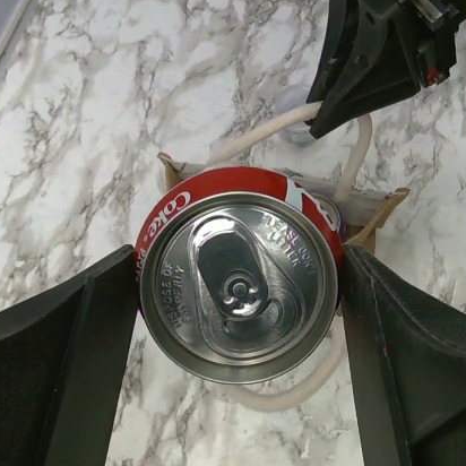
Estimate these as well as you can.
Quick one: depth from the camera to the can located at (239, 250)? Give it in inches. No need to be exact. I'd say 5 inches.
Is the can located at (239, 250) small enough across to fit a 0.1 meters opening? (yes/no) Yes
